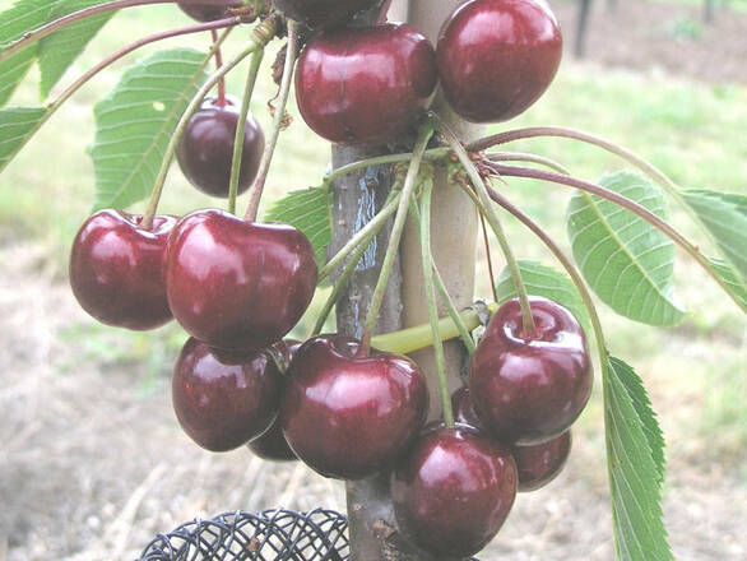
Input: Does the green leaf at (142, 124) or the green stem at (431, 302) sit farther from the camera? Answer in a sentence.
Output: As for the green leaf at (142, 124) and the green stem at (431, 302), the farther away is the green leaf.
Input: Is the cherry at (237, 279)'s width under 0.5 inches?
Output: no
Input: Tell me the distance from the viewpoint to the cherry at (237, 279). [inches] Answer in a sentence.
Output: The image puts the cherry at (237, 279) at a depth of 9 inches.
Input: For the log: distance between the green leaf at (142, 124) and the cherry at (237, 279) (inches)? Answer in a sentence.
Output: The direct distance between the green leaf at (142, 124) and the cherry at (237, 279) works out to 4 inches.
